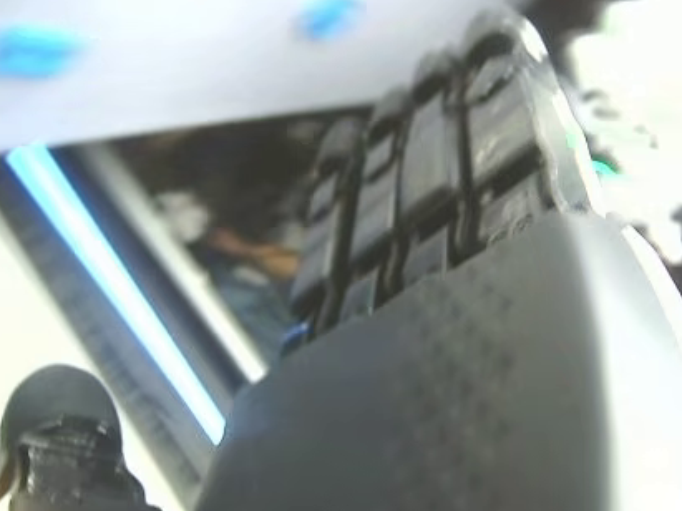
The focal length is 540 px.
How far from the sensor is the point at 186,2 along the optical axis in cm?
34.7

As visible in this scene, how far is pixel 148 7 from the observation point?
1.078 ft

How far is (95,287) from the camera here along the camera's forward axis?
1.834ft

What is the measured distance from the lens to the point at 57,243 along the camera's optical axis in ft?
1.854

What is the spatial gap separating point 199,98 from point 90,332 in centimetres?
25.6

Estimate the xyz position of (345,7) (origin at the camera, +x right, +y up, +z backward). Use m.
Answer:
(0.004, 0.222, -0.479)

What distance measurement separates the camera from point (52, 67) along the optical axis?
313 millimetres

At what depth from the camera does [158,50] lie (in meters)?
0.365

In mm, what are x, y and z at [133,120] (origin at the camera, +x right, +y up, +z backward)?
(-156, 102, -410)

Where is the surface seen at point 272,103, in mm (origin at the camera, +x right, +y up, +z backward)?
(-68, 151, -537)

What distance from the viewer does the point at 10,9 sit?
26.8 cm

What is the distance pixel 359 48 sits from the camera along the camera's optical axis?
1.863 feet

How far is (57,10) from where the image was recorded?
0.288 m

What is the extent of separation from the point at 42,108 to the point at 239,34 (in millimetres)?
151
